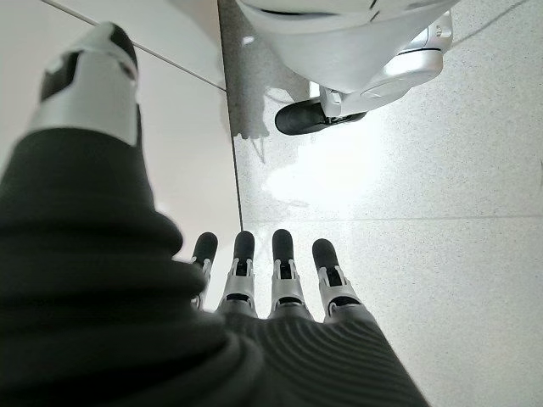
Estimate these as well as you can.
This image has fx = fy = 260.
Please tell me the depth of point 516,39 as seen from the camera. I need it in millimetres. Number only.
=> 507
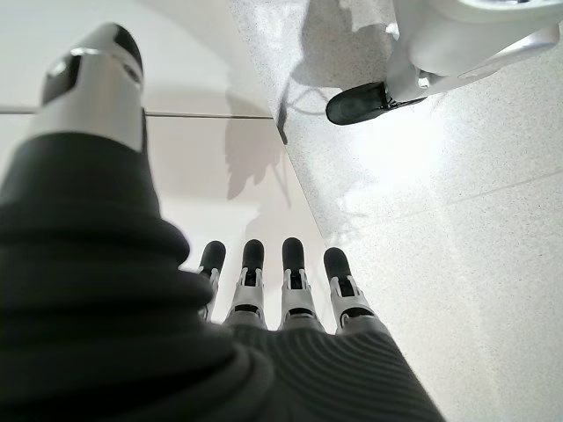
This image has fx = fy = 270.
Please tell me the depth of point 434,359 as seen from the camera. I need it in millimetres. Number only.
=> 598
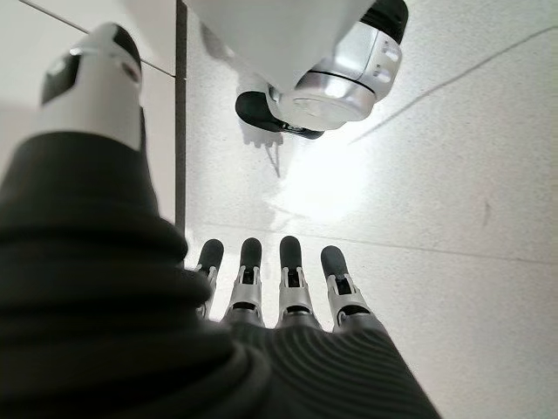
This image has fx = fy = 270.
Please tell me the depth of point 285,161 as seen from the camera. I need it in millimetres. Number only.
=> 571
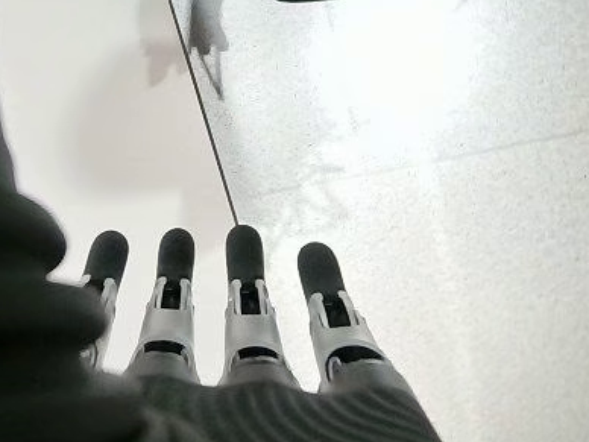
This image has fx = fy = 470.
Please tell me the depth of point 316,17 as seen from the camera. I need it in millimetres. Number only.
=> 550
